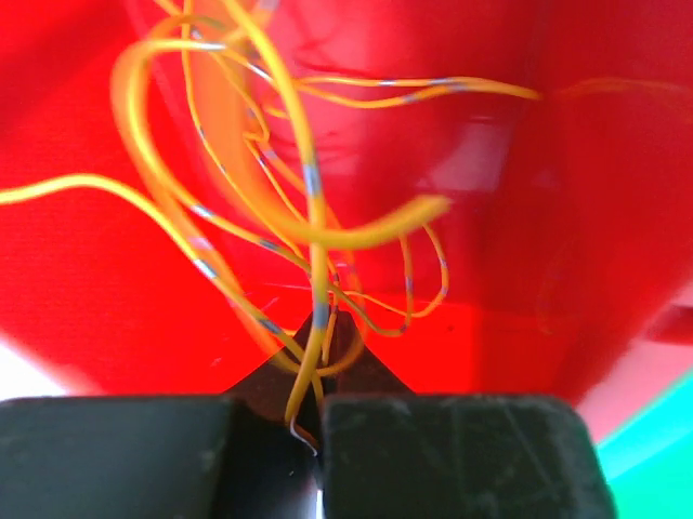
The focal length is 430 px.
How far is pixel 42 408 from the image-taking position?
0.03 m

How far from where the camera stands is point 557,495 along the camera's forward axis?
0.094 ft

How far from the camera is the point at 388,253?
15.6cm

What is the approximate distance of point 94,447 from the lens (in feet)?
0.12

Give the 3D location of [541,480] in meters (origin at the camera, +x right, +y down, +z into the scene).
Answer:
(0.013, 0.015, 0.029)

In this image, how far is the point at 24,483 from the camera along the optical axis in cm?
3.0

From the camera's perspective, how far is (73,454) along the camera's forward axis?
34 millimetres

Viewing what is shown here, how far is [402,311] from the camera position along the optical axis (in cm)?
16.5

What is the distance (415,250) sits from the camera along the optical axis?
6.01 inches

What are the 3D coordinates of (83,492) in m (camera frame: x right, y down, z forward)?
(-0.022, 0.019, 0.034)

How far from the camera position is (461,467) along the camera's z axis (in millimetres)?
32

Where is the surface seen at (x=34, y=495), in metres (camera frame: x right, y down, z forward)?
(-0.023, 0.017, 0.030)
